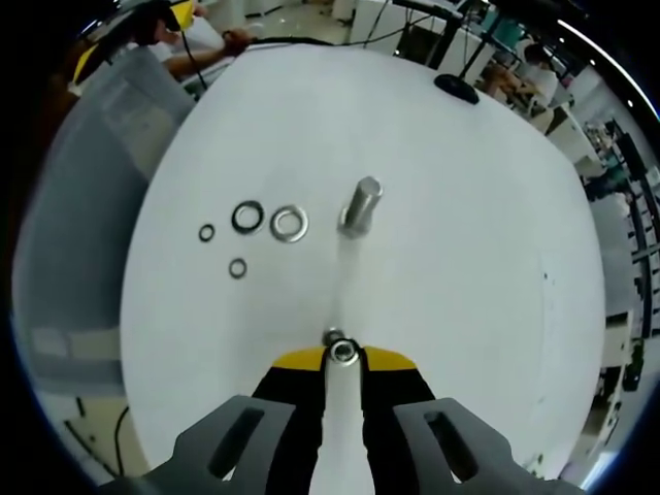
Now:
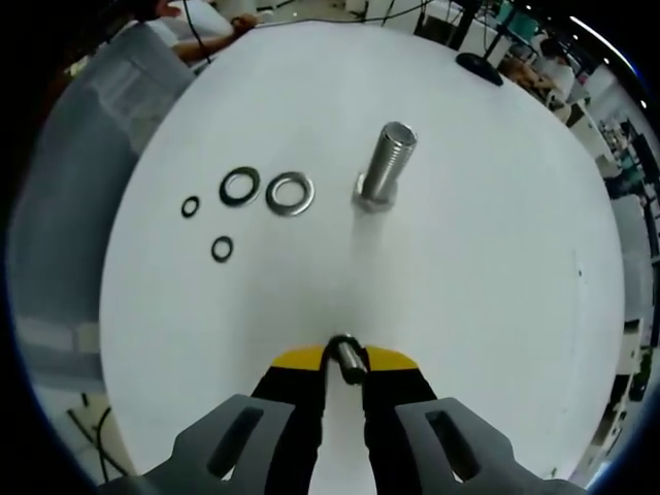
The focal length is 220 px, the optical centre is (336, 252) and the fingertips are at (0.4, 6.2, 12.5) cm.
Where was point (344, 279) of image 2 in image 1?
[334, 291]
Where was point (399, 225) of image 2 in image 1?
[381, 243]
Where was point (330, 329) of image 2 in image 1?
[328, 332]
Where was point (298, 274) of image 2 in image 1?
[298, 288]
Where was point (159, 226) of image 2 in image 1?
[178, 248]
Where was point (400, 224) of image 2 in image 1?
[382, 242]
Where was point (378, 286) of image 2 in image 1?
[360, 295]
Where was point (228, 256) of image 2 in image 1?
[243, 274]
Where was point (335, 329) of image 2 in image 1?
[333, 332]
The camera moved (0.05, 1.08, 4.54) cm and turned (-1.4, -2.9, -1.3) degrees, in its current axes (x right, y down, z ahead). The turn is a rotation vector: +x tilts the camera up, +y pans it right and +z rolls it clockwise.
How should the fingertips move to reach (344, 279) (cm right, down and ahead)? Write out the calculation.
In image 1: (334, 291)
Lens distortion: small
Corrected for the turn = (334, 291) rotated by (1.4, 2.9, 1.3) degrees = (344, 286)
Shift in y = 286 - 279 = 7 px, too small to triangulate
Depth ≈ 13.9 cm
Right of the camera = (x - centre x) * depth / focal length = (344 - 336) * 13.9 / 220 = 0.5 cm
Down from the camera = (y - centre y) * depth / focal length = (279 - 252) * 13.9 / 220 = 1.7 cm
From the fingertips = (right, down, depth) - fingertips = (0.5, 1.7, 13.9) - (0.4, 6.2, 12.5) = (0.1, -4.5, 1.4) cm
Would closing now pinch that exact spot? no
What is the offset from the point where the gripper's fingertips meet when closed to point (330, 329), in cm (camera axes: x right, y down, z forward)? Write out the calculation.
In image 1: (328, 332)
Lens distortion: small
Corrected for the turn = (328, 332) rotated by (1.4, 2.9, 1.3) degrees = (337, 326)
Shift in x = 337 - 330 = 7 px, too small to triangulate
Depth ≈ 13.1 cm
Right of the camera ≈ -0.4 cm
Down from the camera ≈ 4.8 cm
From the fingertips = (right, down, depth) - fingertips = (-0.4, 4.8, 13.1) - (0.4, 6.2, 12.5) = (-0.8, -1.4, 0.6) cm
Would closing now pinch that exact spot? maybe
